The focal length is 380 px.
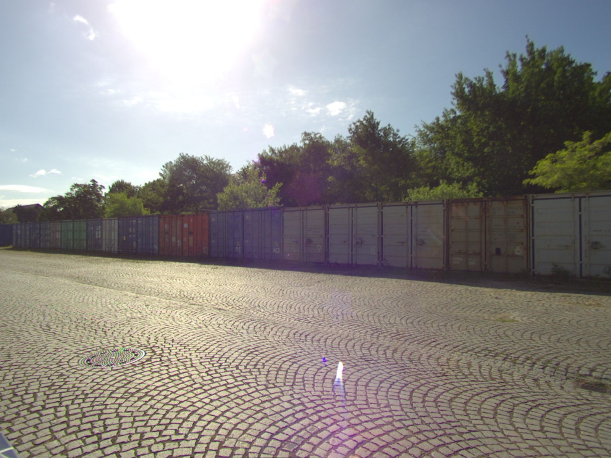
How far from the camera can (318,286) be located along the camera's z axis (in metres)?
10.7

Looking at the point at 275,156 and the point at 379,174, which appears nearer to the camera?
the point at 379,174

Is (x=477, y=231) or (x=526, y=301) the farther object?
(x=477, y=231)

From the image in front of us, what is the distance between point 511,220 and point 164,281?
36.4 feet

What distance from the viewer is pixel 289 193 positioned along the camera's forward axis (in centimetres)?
4583

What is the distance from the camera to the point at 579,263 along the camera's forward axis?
1156 centimetres

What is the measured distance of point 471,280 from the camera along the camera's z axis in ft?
39.2

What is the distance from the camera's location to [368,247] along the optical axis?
15329 mm

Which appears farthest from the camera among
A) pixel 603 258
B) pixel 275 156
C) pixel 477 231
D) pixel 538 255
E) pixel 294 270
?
pixel 275 156

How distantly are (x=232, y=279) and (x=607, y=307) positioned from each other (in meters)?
9.22

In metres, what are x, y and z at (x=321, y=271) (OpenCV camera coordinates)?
(0.58, 1.59, 14.55)

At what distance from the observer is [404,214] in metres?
14.5

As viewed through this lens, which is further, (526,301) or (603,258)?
(603,258)

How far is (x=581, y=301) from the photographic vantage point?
8524mm

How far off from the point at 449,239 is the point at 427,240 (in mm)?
747

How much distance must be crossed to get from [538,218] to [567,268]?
5.20ft

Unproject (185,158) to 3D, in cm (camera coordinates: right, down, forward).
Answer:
(-1767, -1015, 5483)

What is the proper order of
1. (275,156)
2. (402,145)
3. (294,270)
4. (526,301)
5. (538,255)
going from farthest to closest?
(275,156) → (402,145) → (294,270) → (538,255) → (526,301)

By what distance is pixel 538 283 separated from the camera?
1120 centimetres

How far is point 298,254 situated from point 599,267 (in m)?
10.4

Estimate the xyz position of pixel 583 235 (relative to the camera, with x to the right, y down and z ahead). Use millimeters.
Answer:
(7871, 182, 11482)

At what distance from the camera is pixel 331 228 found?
1628cm

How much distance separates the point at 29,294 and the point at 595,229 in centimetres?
1534
